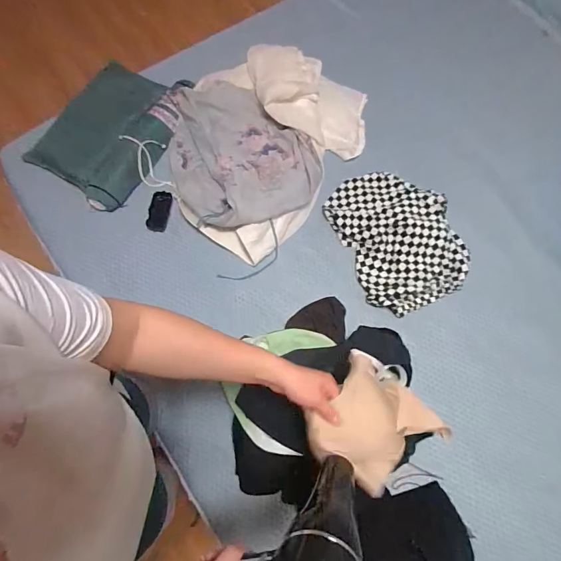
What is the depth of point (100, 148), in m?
1.021
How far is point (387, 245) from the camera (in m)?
0.955
